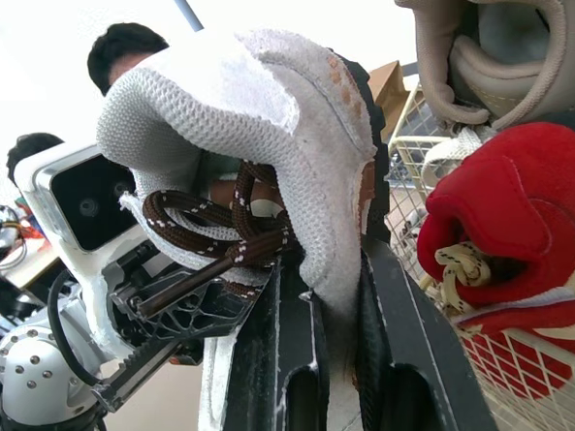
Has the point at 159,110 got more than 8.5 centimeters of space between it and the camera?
no
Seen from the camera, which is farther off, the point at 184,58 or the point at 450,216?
the point at 450,216
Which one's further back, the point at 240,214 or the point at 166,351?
the point at 166,351
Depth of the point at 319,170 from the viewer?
7 centimeters
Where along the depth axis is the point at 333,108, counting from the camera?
8 centimeters
